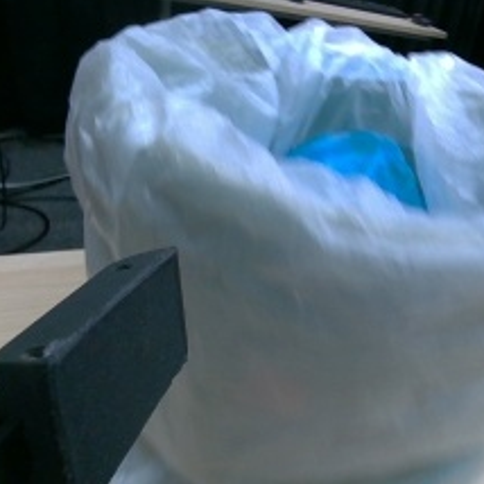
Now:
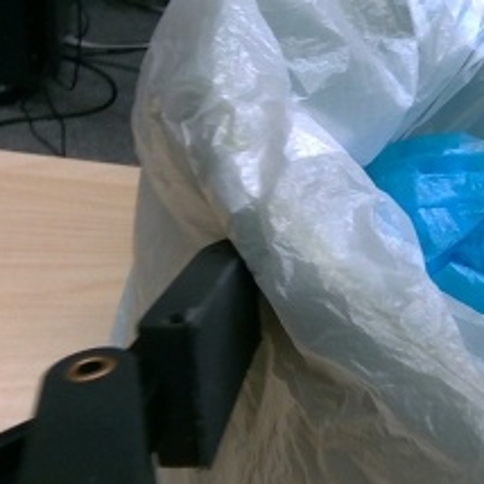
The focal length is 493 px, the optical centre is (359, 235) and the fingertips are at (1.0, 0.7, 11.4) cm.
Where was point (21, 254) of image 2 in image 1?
out of view
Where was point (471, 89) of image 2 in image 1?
[331, 102]
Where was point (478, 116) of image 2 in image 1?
[343, 121]
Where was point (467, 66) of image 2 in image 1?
[322, 86]
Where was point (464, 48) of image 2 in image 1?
[315, 73]
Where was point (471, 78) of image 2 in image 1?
[328, 94]
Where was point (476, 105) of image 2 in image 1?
[338, 113]
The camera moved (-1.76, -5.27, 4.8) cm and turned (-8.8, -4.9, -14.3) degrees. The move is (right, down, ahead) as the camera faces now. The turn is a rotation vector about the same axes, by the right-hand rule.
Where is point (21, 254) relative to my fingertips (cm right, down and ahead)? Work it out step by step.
Match in image 1: out of view, so can't triangulate
Depth by eye ≈ 28.3 cm
Right of the camera ≈ -19.7 cm
Down from the camera ≈ 1.1 cm
From the fingertips = (right, down, depth) − fingertips = (-19.7, 1.1, 28.3) − (1.0, 0.7, 11.4) = (-20.7, 0.4, 16.9) cm
Would the fingertips close on that exact spot? no
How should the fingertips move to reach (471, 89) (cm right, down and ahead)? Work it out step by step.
Match in image 1: (331, 102)
Lens distortion: small
With the camera's turn undone = (331, 102) rotated by (8.8, 4.9, 14.3) degrees = (418, 19)
Parallax in y = 19 − 89 = -70 px
Pixels from centre = 19 − 235 = -216 px
Depth = (focal length × move down − pixels from centre × move ahead) / parallax = (493 × (-5.27) − (-216) × 4.8) / (-70) = (-2598.11 − (-1036.8)) / (-70) = -1561.31 / (-70) = 22.3 cm
Right of the camera = (x − centre x) × depth / focal length = (471 − 359) × 22.3 / 493 = 5.1 cm
Down from the camera = (y − centre y) × depth / focal length = (89 − 235) × 22.3 / 493 = -6.6 cm
From the fingertips = (right, down, depth) − fingertips = (5.1, -6.6, 22.3) − (1.0, 0.7, 11.4) = (4.1, -7.3, 10.9) cm
Would the fingertips close on that exact spot? no
